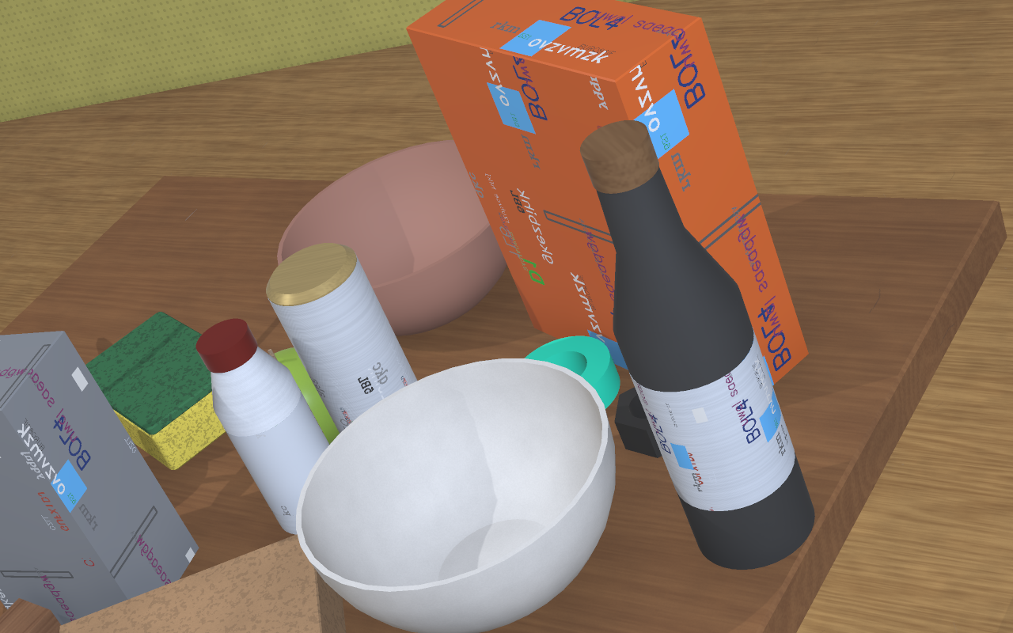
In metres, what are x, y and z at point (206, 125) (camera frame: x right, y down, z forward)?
(-0.640, -0.408, 3.706)

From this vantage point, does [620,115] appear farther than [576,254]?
No

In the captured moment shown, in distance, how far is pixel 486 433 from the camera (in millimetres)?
934

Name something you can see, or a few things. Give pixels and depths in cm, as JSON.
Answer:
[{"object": "bowl", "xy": [463, 497], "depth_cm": 93.4}]

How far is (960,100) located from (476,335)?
1882 millimetres

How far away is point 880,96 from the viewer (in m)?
2.860

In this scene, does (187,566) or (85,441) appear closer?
(85,441)

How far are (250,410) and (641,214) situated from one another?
0.288 meters

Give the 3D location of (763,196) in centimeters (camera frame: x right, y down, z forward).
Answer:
(16.1, -7.5, 108.8)

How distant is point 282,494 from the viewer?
0.961m

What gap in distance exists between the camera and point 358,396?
0.955 meters

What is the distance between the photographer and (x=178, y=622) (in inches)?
35.09

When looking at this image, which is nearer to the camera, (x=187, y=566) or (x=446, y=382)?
(x=446, y=382)

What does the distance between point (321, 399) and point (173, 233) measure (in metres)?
0.400

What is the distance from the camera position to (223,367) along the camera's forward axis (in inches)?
36.21

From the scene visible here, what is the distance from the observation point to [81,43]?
391.4 cm

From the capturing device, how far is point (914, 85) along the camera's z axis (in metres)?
2.853

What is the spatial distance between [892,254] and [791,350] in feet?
0.335
